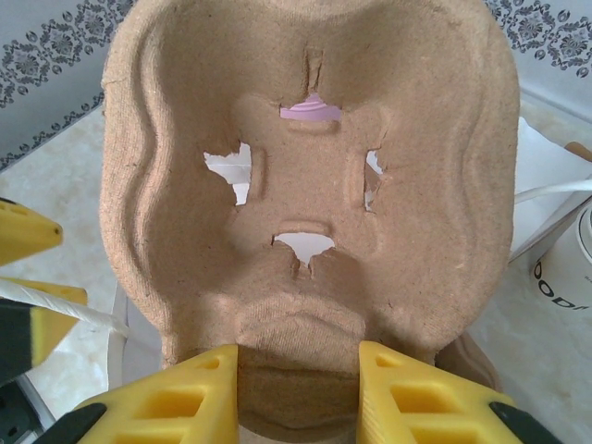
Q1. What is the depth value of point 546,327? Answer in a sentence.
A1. From the viewpoint of this photo, point 546,327 is 38.2 centimeters away.

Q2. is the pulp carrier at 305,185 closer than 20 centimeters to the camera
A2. Yes

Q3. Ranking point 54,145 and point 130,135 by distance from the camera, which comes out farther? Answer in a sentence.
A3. Between point 54,145 and point 130,135, the greater distance from the camera belongs to point 54,145.

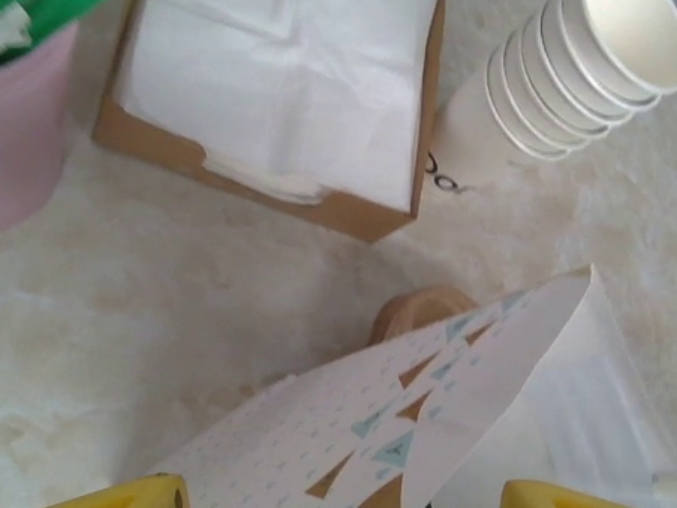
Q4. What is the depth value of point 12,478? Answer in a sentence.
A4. From the viewpoint of this photo, point 12,478 is 30.1 centimeters away.

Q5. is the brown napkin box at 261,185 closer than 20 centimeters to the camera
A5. No

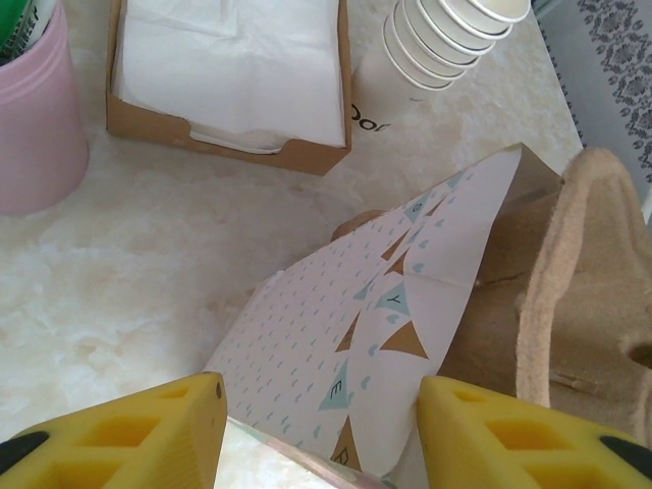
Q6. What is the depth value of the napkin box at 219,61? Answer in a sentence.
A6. From the viewpoint of this photo, the napkin box at 219,61 is 34.7 centimeters away.

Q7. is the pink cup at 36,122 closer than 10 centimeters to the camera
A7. No

